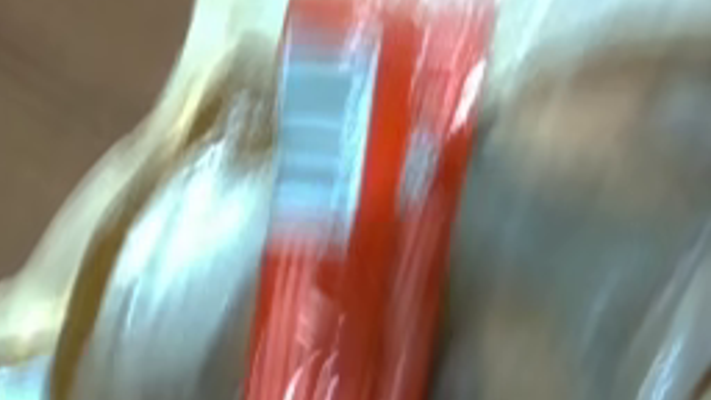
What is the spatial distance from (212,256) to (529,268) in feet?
0.19

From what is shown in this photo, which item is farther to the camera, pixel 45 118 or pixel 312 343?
pixel 45 118

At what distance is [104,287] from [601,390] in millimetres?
88

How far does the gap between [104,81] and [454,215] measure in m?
0.09

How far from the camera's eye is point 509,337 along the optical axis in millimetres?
138

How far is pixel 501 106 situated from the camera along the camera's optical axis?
5.71 inches

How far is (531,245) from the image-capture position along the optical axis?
14.1 cm

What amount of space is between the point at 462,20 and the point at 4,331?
3.81 inches

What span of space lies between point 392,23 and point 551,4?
24 mm

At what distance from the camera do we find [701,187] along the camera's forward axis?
140 mm

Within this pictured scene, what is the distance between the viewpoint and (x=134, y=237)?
0.543ft

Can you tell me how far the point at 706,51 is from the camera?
0.14m

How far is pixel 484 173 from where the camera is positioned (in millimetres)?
144

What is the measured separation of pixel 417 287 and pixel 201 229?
4.7cm

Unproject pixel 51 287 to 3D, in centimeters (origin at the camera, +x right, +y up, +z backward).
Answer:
(-5.6, -1.6, -16.1)

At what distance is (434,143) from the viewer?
14.2cm

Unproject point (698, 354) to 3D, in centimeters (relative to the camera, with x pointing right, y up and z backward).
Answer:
(5.3, -2.4, -14.3)

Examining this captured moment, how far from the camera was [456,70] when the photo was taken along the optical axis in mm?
145

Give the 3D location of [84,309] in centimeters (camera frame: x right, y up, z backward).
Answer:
(-5.0, -2.0, -16.1)

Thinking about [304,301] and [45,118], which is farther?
[45,118]
